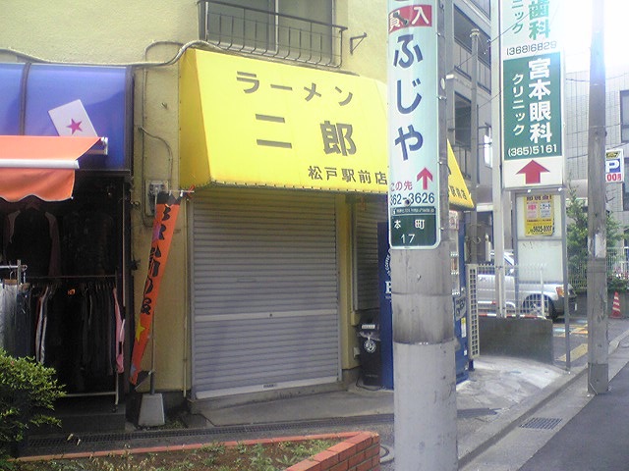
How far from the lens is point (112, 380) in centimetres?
819

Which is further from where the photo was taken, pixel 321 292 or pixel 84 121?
pixel 321 292

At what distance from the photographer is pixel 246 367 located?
8.46 m

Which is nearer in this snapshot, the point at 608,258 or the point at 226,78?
the point at 226,78

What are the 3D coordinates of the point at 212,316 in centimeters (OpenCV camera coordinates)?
(-133, 106, 825)

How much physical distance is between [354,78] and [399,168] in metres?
5.58

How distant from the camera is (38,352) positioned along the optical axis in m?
7.00

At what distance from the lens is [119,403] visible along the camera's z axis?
7.44 meters

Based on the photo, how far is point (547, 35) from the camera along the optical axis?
1115 cm

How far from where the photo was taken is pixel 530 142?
11266mm

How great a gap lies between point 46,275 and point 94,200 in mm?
1110

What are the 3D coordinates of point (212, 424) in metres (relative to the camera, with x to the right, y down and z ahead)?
(-1.21, 2.25, 7.51)

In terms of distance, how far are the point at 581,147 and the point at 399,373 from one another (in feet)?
91.9

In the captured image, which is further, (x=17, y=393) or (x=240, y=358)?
(x=240, y=358)

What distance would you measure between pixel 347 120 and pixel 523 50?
179 inches

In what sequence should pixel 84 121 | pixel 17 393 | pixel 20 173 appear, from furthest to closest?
pixel 84 121
pixel 20 173
pixel 17 393

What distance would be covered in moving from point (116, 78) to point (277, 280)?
3373 mm

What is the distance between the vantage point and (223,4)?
8.51m

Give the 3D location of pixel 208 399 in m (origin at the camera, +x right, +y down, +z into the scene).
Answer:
(-1.35, 2.11, 8.07)

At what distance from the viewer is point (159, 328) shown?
793 cm

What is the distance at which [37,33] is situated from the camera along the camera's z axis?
7.85 metres

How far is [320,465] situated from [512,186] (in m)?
8.13

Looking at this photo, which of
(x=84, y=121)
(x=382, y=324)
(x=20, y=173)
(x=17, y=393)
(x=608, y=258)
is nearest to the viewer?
(x=17, y=393)
